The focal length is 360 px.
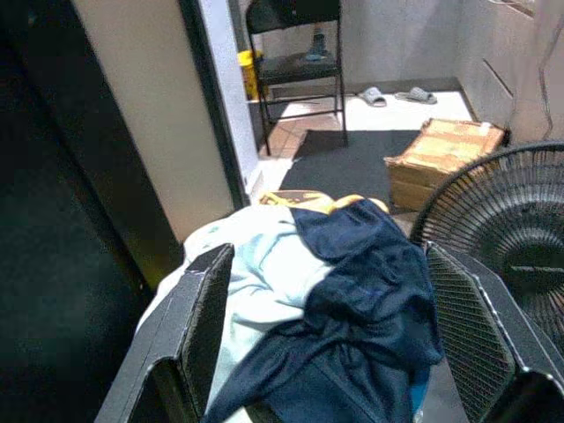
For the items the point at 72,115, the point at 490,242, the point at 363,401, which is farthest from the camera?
the point at 490,242

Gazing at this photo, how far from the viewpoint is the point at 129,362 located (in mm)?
69

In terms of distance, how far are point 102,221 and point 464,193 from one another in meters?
0.464

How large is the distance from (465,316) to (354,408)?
0.845 feet

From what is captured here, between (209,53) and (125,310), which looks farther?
(209,53)

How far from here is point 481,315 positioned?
0.257 ft

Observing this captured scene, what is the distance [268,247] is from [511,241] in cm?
34.1

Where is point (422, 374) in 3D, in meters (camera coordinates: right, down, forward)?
(0.132, 0.157, 0.350)

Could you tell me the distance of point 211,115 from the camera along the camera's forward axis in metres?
1.139

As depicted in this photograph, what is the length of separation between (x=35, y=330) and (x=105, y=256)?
4.17 inches

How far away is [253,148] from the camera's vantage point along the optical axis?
1.416 m

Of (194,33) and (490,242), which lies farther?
(194,33)

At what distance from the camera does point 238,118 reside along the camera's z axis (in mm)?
1268

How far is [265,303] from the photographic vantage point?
336 millimetres

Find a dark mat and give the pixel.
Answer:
(357, 162)

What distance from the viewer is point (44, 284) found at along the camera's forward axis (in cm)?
34.2

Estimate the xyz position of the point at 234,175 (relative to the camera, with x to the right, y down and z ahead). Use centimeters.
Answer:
(-18.4, -13.5, 128.1)

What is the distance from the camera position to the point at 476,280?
0.274ft
